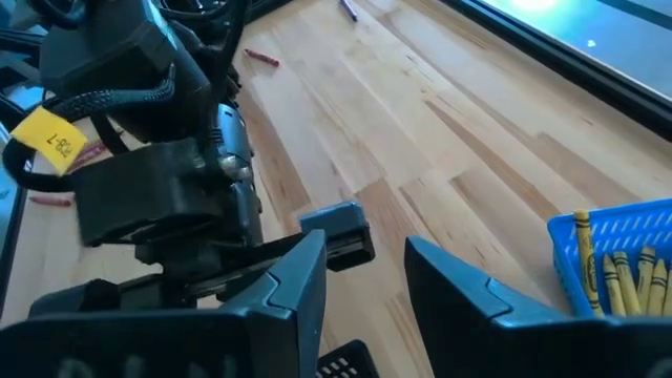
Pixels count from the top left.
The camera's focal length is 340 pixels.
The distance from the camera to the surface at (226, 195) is 17.5 cm.
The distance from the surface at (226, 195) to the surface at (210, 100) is 5.6 cm.
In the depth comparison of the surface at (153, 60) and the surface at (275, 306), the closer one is the surface at (275, 306).
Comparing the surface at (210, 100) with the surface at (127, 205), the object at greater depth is the surface at (210, 100).
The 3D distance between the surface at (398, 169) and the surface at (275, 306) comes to 32.8 cm.
